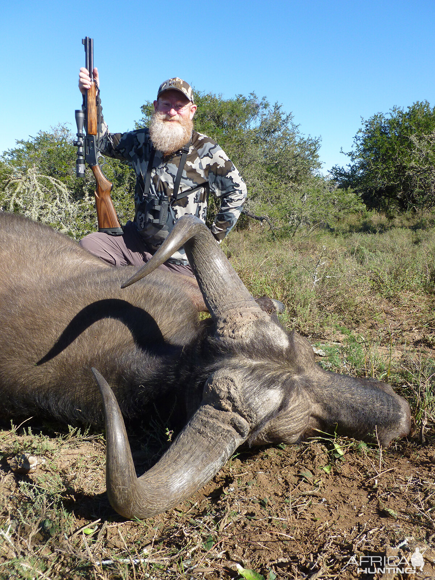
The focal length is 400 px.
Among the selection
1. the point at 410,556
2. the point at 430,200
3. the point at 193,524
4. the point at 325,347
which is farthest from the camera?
the point at 430,200

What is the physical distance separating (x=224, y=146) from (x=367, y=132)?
1310 cm

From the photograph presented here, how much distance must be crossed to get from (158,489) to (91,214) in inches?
267

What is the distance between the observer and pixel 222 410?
2123mm

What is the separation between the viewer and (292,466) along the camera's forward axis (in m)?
2.42

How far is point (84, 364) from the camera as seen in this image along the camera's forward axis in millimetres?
2672

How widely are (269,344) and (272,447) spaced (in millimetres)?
749

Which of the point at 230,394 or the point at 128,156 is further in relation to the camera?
the point at 128,156

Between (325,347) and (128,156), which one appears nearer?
(325,347)

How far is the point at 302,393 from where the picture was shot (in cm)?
236

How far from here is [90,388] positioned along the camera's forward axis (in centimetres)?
264

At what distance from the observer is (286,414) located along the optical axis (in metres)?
2.27

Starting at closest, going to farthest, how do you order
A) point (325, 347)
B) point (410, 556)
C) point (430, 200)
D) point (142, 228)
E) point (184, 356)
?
point (410, 556) → point (184, 356) → point (325, 347) → point (142, 228) → point (430, 200)

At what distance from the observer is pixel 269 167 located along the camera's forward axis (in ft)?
59.8

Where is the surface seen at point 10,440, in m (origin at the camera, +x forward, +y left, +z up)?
(2.85, 1.47, -1.07)

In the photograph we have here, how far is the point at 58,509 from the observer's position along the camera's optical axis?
6.97 ft

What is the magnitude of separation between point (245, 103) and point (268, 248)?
11.5 meters

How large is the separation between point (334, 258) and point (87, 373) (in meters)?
5.58

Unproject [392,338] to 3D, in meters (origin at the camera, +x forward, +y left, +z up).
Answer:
(3.80, -1.66, -0.46)

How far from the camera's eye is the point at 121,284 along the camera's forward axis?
3.00 m

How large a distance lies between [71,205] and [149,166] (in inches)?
135

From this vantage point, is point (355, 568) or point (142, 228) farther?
point (142, 228)

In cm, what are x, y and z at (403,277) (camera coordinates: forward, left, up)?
(548, -254, 18)
